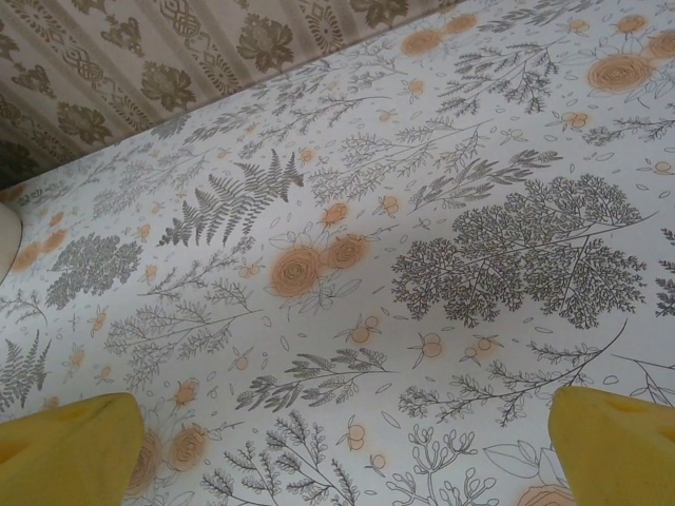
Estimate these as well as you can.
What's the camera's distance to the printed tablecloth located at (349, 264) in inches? 11.9
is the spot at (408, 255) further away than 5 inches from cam yes
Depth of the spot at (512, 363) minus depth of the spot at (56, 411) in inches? 5.8
